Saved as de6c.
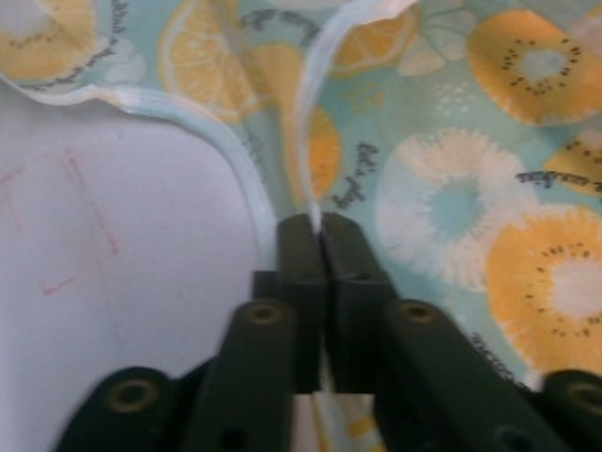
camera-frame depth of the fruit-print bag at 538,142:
0.125 m
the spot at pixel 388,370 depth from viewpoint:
0.069 m
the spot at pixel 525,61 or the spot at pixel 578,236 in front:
the spot at pixel 578,236
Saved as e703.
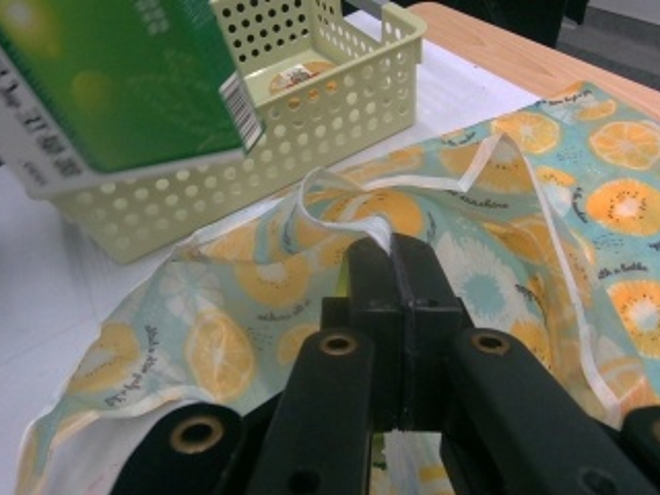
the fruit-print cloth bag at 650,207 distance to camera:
0.279 m
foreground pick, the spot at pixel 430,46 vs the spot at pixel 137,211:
the spot at pixel 137,211
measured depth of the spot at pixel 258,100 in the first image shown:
0.117 m
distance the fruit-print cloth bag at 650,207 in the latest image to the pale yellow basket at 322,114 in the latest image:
0.229 m
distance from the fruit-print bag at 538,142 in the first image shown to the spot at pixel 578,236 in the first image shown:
0.030 m
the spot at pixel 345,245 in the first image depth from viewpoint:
0.087 m
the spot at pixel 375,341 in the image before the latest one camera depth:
0.076 m
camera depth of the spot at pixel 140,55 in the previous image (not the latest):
0.127 m
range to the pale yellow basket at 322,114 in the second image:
0.330 m
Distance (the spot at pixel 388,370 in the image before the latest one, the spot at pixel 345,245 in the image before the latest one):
0.027 m
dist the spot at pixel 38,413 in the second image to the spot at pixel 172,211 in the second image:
0.150 m
